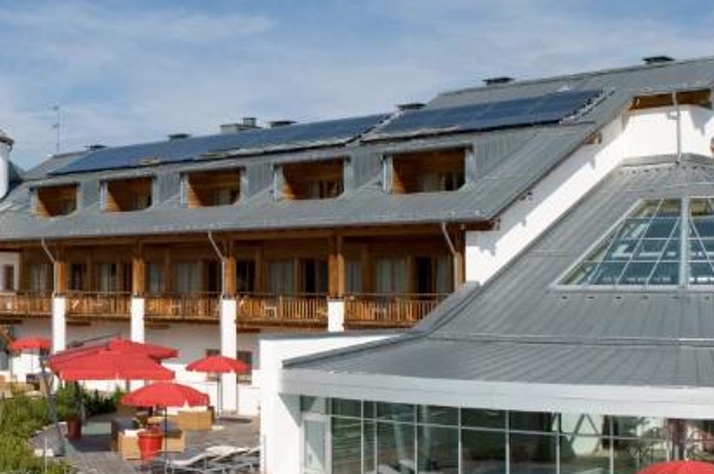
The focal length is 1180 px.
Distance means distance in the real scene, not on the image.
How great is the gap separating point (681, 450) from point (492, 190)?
1040 cm

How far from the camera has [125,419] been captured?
32.4 m

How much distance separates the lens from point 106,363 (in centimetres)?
2533

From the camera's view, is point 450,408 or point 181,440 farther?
point 181,440

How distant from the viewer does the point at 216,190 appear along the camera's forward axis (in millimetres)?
37391

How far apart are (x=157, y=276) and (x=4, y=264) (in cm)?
742

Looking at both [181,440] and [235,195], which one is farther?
[235,195]

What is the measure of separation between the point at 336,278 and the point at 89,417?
816 cm

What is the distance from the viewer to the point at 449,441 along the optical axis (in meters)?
21.8

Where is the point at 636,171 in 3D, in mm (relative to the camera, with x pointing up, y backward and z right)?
(1676, -31855, 6984)

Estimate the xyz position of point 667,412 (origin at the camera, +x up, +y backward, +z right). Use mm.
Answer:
(-2794, -19891, 4839)

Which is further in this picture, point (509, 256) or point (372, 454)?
point (509, 256)

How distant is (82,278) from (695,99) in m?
20.0

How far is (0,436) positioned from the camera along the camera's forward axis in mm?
23691

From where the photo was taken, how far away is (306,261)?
115 feet

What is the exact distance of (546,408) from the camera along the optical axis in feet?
66.6

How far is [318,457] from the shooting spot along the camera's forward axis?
927 inches

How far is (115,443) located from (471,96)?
53.2 ft

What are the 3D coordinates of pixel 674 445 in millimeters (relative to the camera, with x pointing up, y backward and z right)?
(-3354, -20123, 5002)

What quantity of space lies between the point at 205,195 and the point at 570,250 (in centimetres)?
1363

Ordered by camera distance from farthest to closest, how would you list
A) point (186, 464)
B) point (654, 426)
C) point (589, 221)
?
point (589, 221) → point (186, 464) → point (654, 426)

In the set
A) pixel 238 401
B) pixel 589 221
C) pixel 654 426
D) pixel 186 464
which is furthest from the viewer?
pixel 238 401

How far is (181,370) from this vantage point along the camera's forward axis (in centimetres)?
3491
